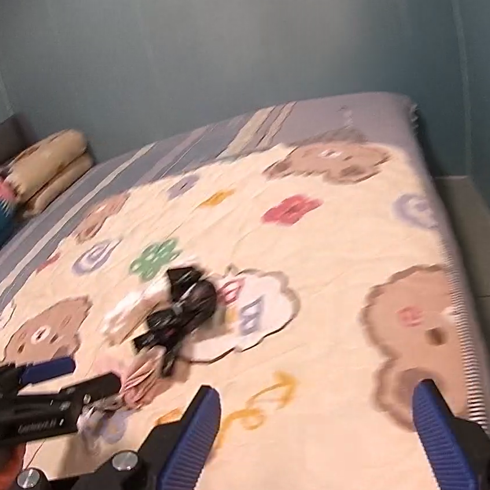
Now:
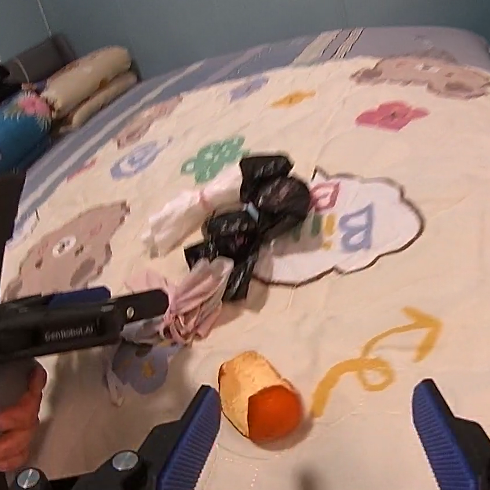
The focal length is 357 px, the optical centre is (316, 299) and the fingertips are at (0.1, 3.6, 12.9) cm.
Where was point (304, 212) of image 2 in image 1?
[212, 308]
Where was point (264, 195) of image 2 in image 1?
[183, 297]
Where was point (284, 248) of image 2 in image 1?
[201, 335]
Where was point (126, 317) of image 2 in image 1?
[84, 403]
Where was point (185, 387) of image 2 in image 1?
[138, 437]
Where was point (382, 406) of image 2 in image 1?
[255, 440]
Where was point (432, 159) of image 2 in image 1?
[315, 249]
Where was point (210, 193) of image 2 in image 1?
[149, 294]
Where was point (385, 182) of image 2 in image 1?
[276, 275]
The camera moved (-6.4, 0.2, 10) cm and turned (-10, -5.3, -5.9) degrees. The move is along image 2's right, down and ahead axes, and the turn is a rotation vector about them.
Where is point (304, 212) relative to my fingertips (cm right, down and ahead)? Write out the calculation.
Same point in image 1: (212, 308)
Lens distortion: too large to triangulate
Estimated depth: about 26.4 cm
Right of the camera: about -0.9 cm
Down from the camera: about -6.6 cm
From the fingertips = (right, down, depth) - fingertips = (-0.9, -6.6, 26.4) - (0.1, 3.6, 12.9) = (-1.0, -10.2, 13.5) cm
If I closed now, would that point be between the fingertips? no
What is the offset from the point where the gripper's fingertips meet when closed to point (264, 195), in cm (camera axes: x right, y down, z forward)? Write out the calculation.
Same point in image 1: (183, 297)
Lens distortion: too large to triangulate
Estimated depth: about 26.6 cm
Right of the camera: about -4.0 cm
Down from the camera: about -8.1 cm
From the fingertips = (right, down, depth) - fingertips = (-4.0, -8.1, 26.6) - (0.1, 3.6, 12.9) = (-4.1, -11.7, 13.7) cm
If I closed now, would that point be between the fingertips? no
